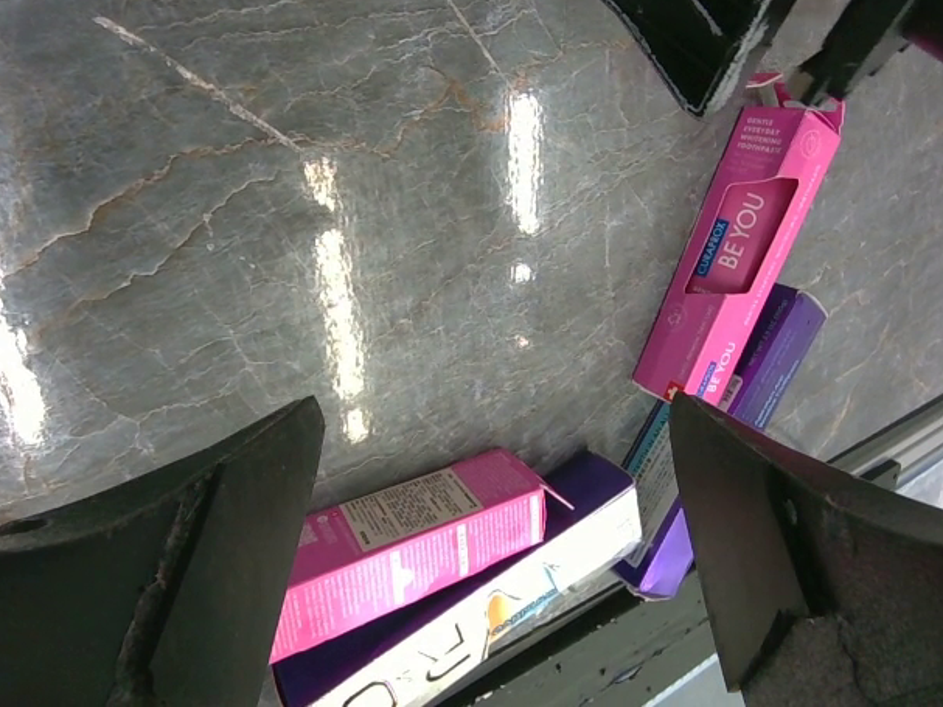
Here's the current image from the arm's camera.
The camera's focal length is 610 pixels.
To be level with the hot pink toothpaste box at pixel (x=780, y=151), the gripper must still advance 7.0 in.
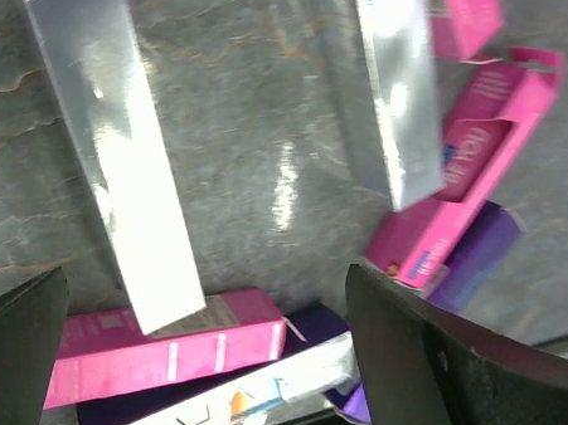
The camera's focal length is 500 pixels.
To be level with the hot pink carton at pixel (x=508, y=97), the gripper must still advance 7.1 in.
